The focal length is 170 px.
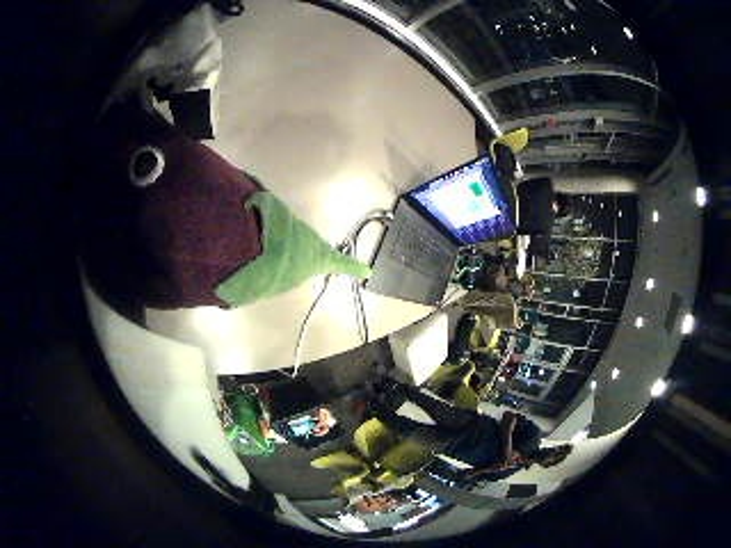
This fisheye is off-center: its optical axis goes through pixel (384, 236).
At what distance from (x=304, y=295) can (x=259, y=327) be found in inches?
4.38

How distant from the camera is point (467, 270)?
65.8 cm

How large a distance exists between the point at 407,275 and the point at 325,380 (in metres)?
1.228

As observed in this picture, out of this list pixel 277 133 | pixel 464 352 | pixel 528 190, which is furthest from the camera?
pixel 464 352

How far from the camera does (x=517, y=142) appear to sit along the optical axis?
1533 millimetres

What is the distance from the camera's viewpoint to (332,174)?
330mm

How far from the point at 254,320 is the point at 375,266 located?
27.6cm

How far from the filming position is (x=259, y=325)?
242mm

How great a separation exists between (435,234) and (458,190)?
0.179m

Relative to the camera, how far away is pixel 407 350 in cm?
105.9

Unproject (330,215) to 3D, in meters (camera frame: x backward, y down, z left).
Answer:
(-0.332, -0.028, 0.115)

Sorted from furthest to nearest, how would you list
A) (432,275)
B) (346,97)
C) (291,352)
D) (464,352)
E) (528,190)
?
(464,352), (528,190), (432,275), (346,97), (291,352)

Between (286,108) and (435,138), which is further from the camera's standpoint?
(435,138)

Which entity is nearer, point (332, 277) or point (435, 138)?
point (332, 277)

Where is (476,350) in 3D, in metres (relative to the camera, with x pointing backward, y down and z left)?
(-2.408, 2.134, -1.570)

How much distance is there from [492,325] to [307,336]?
4.672 feet

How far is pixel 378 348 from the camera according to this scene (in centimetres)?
125.6

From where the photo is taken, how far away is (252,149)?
22.7 cm

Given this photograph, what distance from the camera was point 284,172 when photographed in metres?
0.269

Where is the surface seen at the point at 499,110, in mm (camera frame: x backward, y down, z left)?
(-2364, -2193, -2053)

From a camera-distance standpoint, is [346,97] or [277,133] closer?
[277,133]

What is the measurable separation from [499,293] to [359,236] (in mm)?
1289

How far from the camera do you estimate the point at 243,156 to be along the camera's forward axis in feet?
0.717
